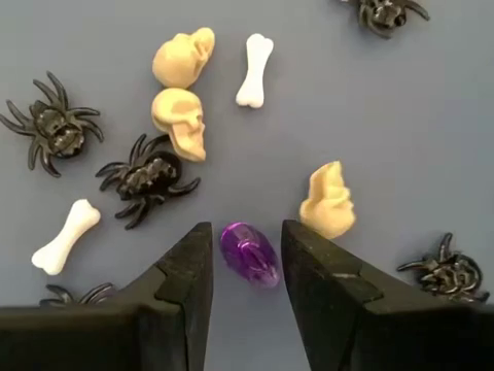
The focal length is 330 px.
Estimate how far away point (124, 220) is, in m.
0.111
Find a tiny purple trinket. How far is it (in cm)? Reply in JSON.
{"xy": [249, 254], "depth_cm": 10.6}
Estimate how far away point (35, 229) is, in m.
0.109
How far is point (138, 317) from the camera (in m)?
0.035
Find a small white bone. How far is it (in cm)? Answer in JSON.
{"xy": [50, 257], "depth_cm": 10.5}
